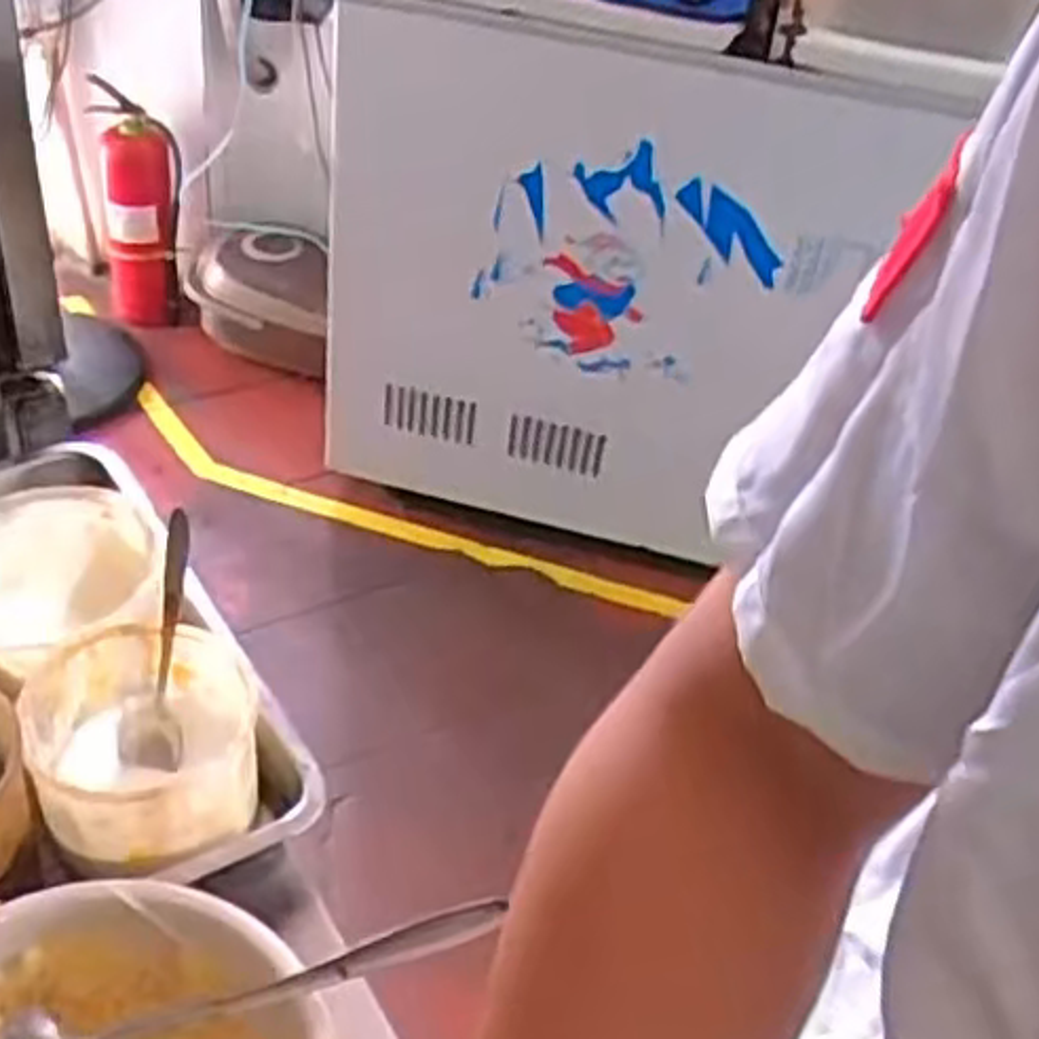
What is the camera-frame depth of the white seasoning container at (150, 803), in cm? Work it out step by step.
Edge pixels: (136, 626), (136, 875)
Real size parallel to the image plane: about 14.7 cm
Apparent size = 875 - 626 = 249 px
Focal length: about 1270 px
Distance from the camera = focal length * real size / apparent size = 1270 * 14.7 / 249 = 75.0 cm
